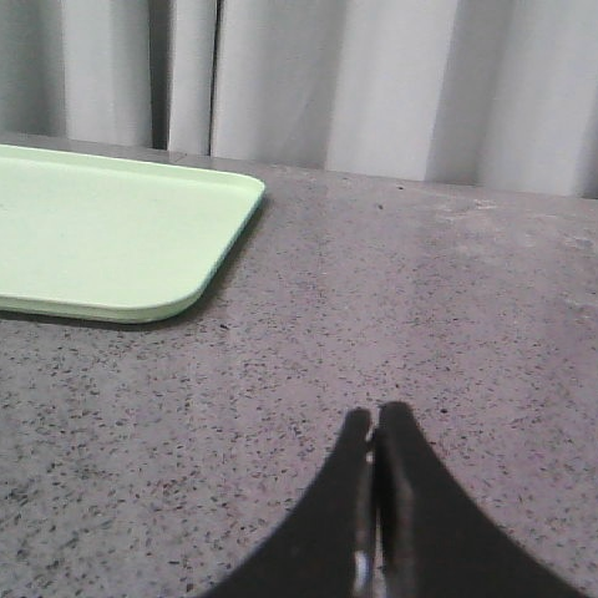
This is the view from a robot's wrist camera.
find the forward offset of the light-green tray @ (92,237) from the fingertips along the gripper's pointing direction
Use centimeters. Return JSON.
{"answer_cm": 29.0}
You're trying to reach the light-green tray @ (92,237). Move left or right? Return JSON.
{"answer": "left"}
